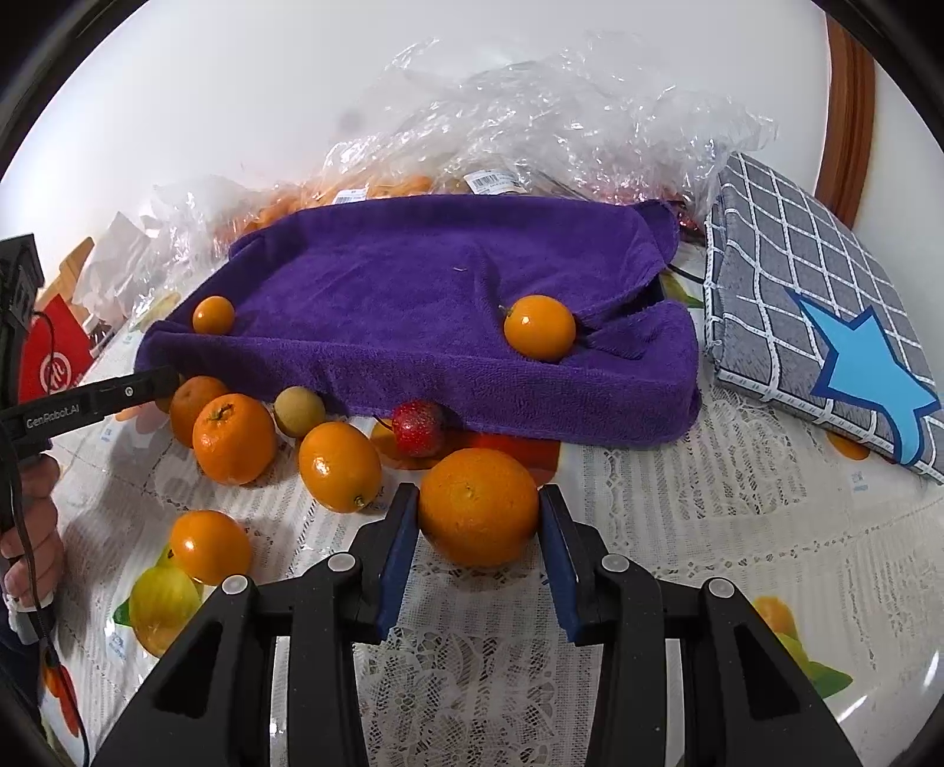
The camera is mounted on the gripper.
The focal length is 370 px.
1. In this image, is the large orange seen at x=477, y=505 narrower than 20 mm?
no
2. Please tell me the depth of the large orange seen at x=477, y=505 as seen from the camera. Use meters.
0.102 m
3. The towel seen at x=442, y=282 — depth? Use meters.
0.234 m
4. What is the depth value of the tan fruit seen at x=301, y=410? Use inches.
5.9 in
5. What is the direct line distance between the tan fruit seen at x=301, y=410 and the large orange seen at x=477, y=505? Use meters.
0.096 m
